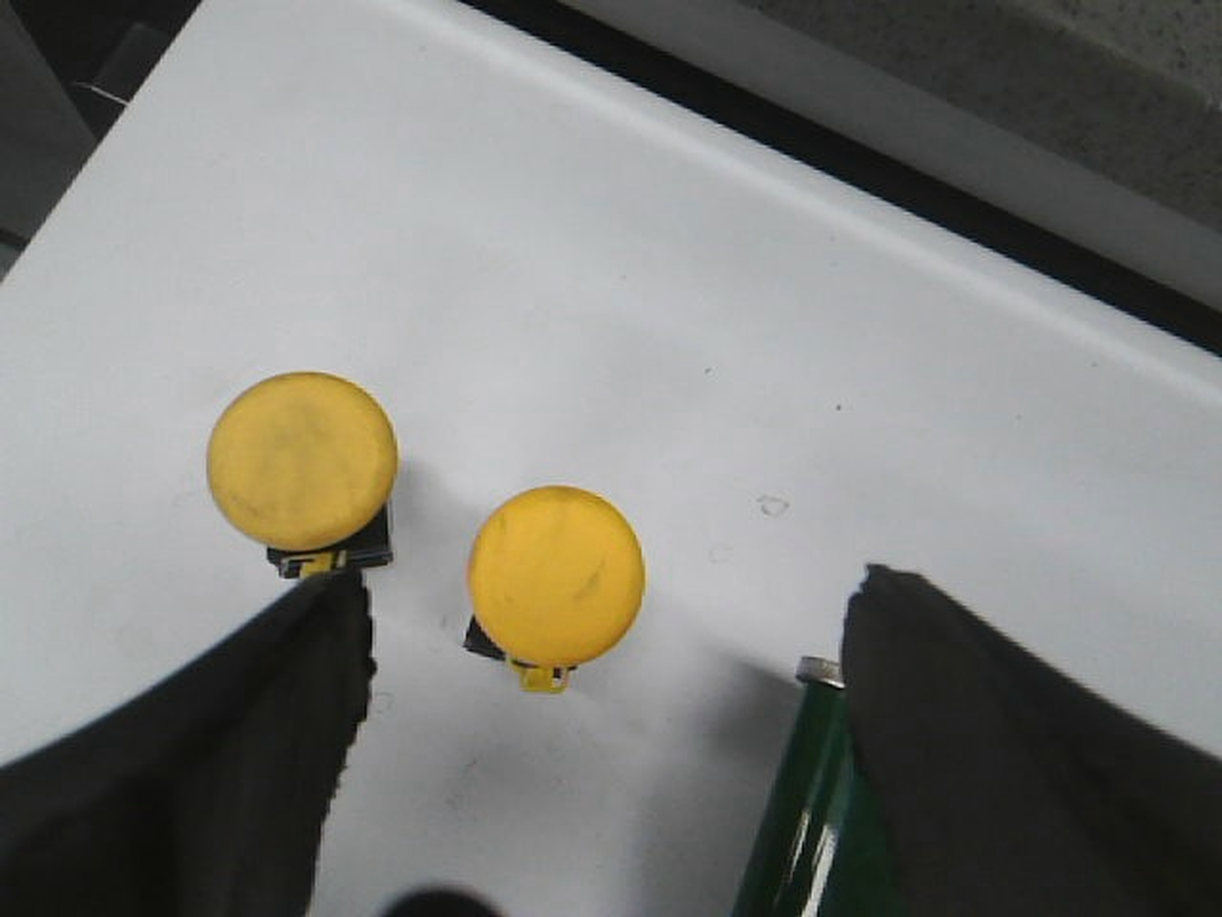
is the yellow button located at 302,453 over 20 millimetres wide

yes

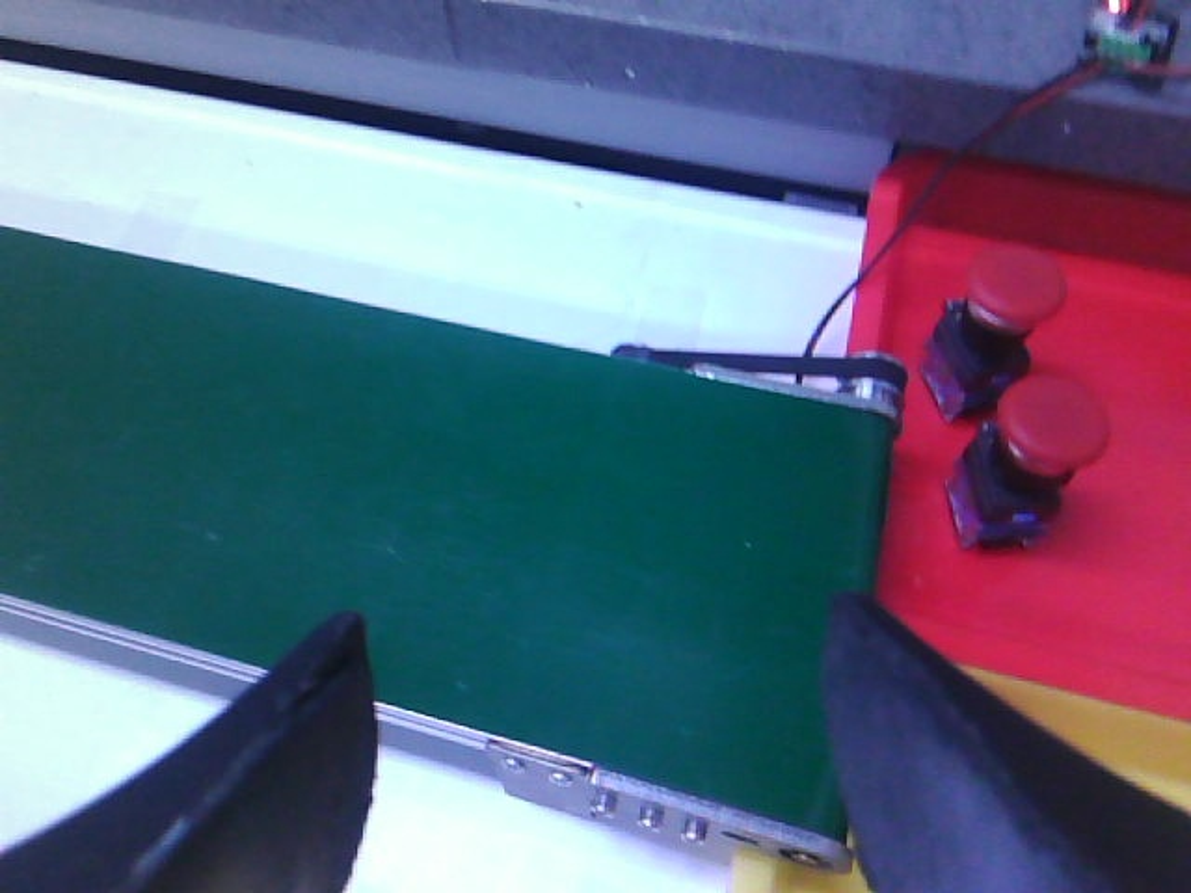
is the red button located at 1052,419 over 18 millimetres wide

yes

